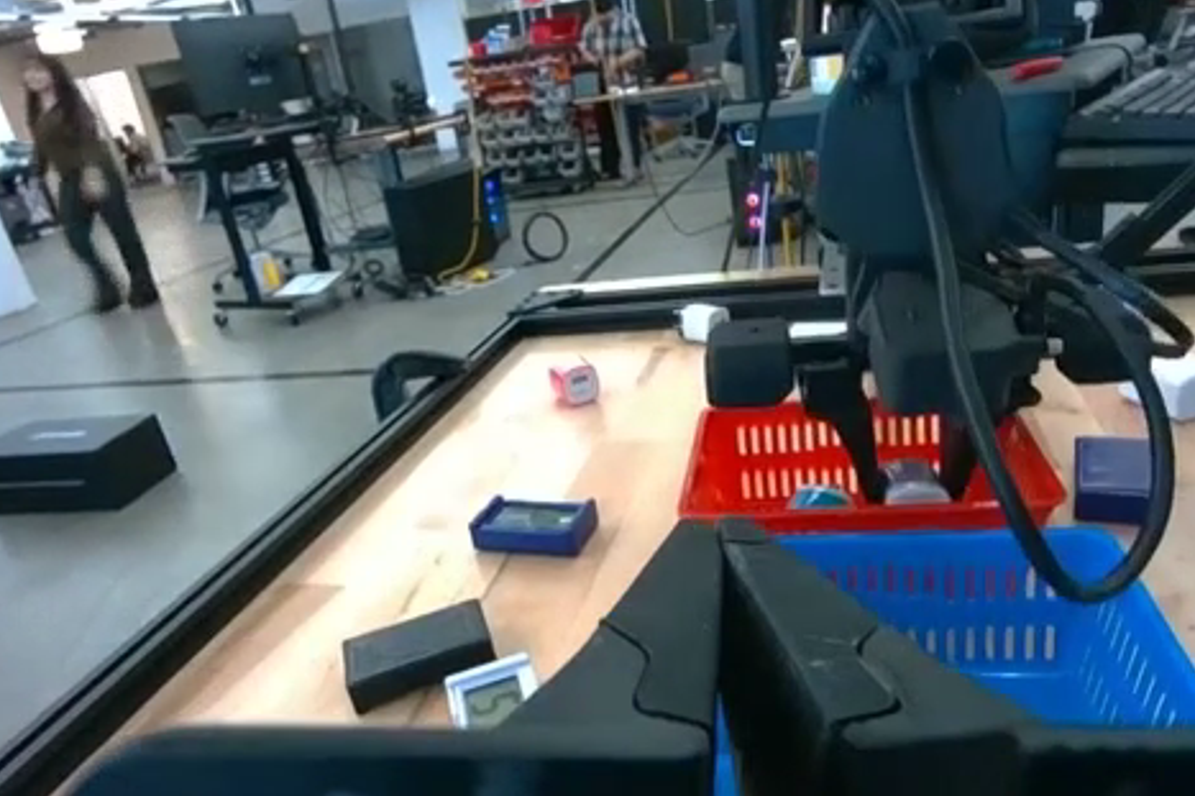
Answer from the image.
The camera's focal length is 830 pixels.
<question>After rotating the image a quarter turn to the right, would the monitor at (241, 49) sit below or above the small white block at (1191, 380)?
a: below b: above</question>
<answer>b: above</answer>
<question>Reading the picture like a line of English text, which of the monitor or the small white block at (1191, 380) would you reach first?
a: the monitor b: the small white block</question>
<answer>a: the monitor</answer>
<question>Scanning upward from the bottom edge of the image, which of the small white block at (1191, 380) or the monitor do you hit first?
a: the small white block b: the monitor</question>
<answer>a: the small white block</answer>
